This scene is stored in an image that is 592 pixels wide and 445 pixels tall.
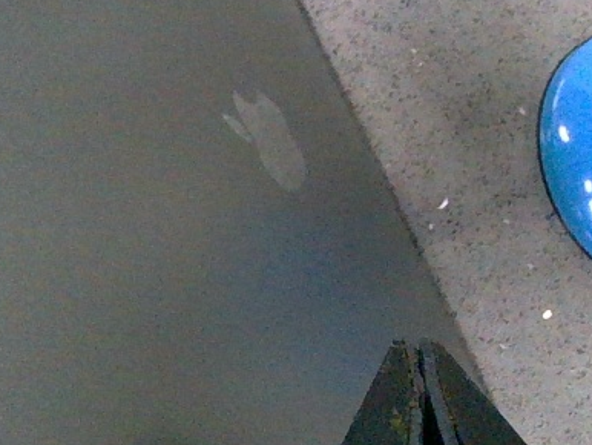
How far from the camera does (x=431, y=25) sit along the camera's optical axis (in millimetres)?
296

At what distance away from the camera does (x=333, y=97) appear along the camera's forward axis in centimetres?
27.0

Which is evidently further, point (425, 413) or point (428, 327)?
point (428, 327)

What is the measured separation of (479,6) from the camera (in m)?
0.30

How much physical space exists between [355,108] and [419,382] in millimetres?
203

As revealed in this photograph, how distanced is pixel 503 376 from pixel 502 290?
4.0cm

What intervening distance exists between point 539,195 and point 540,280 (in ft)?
0.14

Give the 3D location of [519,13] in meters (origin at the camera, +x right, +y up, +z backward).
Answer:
(0.117, 0.110, -0.310)

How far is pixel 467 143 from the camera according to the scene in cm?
29.0

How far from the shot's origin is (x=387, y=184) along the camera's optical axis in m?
0.28

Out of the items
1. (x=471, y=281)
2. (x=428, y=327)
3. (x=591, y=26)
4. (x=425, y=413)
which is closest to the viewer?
(x=425, y=413)

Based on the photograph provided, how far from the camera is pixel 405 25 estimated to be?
0.29 m

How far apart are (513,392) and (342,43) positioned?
0.18 meters

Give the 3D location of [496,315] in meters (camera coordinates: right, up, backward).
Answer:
(0.094, -0.044, -0.279)

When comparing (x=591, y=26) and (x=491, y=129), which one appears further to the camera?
(x=591, y=26)

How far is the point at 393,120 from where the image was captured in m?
0.28

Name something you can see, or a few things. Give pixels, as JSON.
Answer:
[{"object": "logo", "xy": [266, 141]}]

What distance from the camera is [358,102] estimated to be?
0.916ft
